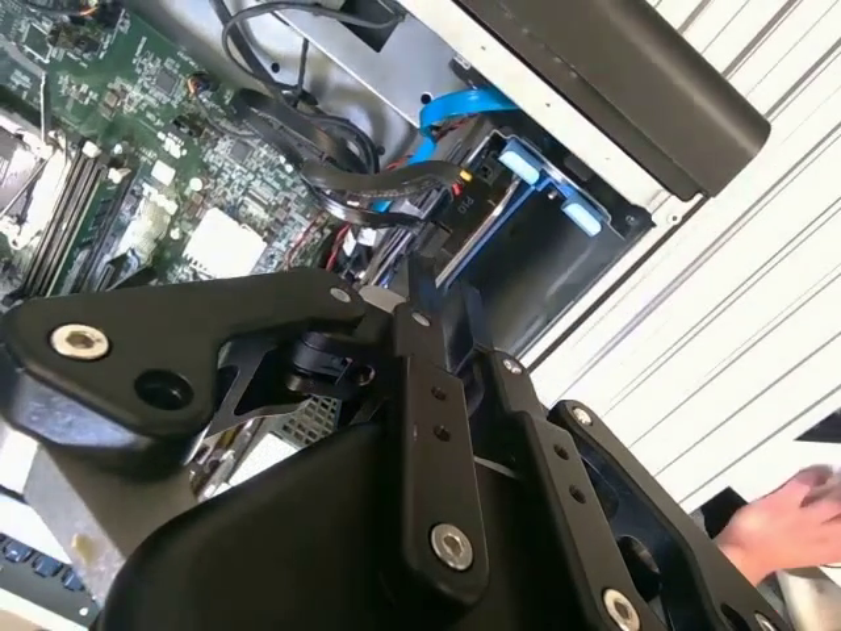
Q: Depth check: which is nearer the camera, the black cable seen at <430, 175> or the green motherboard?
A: The black cable
